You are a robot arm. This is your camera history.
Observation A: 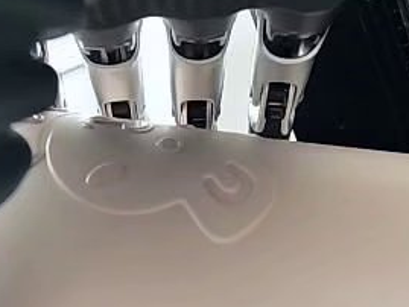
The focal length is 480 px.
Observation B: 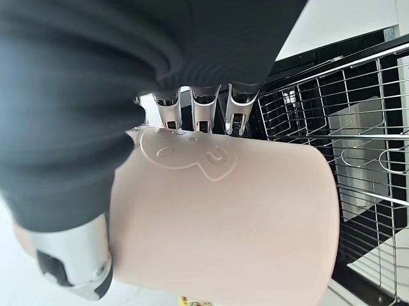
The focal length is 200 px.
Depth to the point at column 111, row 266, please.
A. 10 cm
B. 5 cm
A. 10 cm
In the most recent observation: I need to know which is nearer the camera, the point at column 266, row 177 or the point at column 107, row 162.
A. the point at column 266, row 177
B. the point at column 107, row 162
B. the point at column 107, row 162
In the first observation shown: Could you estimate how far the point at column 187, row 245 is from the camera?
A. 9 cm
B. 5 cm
A. 9 cm
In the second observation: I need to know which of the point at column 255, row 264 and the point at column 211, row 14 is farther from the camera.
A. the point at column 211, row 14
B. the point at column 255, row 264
B. the point at column 255, row 264
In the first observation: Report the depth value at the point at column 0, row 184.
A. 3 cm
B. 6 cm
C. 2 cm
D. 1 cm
B. 6 cm
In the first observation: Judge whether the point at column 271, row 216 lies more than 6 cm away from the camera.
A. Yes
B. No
A. Yes
